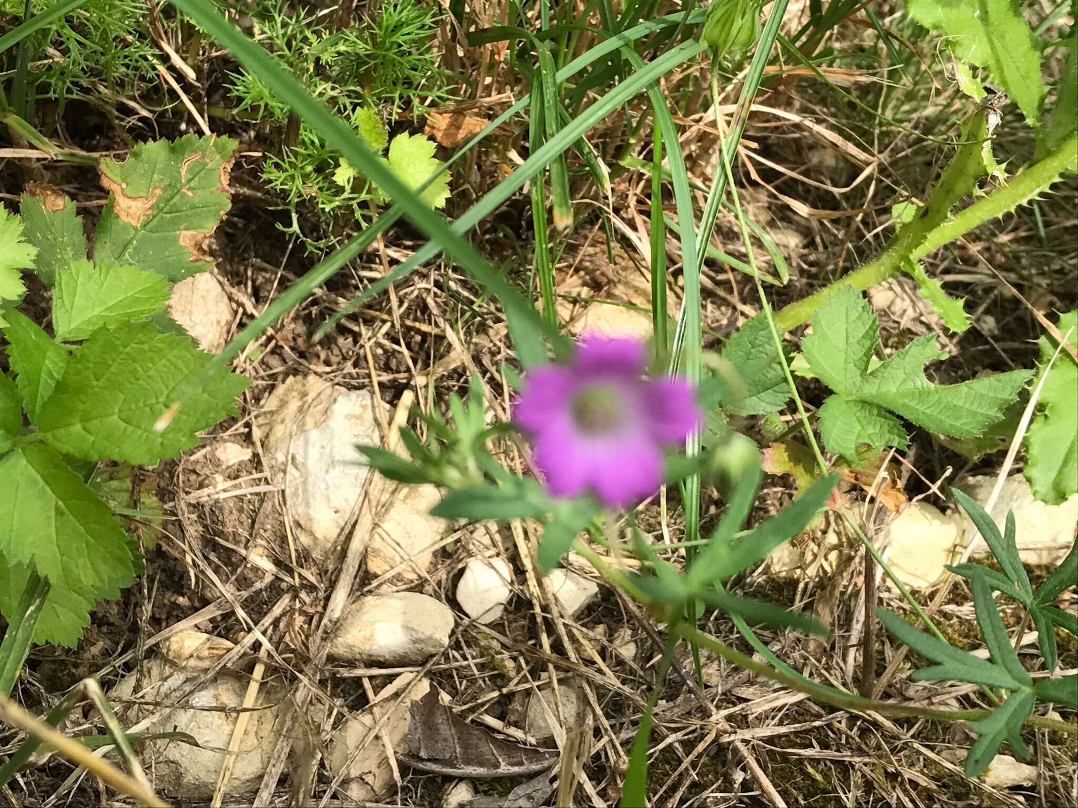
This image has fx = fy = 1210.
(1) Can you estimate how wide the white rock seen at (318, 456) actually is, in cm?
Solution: about 1.9 cm
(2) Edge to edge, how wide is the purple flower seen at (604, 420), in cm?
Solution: about 1.9 cm
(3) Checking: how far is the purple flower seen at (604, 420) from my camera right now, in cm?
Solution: about 14.3 cm
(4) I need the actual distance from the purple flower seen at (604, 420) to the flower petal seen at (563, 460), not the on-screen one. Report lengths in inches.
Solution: about 0.3 in
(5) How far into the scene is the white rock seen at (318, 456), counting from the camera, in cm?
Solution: about 20.6 cm
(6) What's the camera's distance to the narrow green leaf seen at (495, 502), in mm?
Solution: about 138 mm
